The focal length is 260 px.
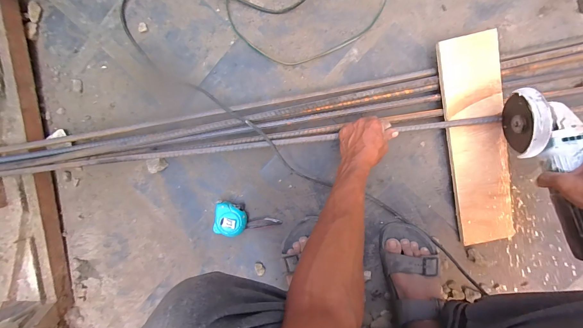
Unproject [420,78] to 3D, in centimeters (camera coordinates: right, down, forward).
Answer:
(25.1, -16.7, 49.8)

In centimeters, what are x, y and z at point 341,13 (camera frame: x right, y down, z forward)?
(10.2, -30.8, 52.6)

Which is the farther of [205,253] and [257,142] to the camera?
[205,253]

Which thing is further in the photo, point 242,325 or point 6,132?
point 6,132

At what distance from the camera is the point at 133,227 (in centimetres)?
59.9

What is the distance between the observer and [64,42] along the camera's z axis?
1.857 ft

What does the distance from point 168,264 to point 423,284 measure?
0.557 m

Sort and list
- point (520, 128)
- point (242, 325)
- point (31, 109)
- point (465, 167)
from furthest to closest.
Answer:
point (31, 109)
point (465, 167)
point (520, 128)
point (242, 325)

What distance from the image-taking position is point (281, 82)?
21.75 inches

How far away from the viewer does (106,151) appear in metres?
0.525

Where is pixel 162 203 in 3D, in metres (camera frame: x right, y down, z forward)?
(-0.299, 0.093, 0.595)

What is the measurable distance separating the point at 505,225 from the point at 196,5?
2.576ft

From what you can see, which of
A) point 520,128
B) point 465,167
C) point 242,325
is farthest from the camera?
point 465,167

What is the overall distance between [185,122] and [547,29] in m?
0.750

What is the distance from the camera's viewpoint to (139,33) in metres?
0.556

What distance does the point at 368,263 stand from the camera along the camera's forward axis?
0.569 meters

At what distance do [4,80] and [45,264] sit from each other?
40.0 centimetres

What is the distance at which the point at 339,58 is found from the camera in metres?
0.538

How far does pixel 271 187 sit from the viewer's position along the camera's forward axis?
1.866 ft

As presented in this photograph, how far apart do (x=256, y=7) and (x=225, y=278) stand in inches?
20.45

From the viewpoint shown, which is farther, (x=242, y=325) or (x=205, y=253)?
(x=205, y=253)

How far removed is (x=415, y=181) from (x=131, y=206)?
2.128 feet

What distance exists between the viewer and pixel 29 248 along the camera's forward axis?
1.837 feet
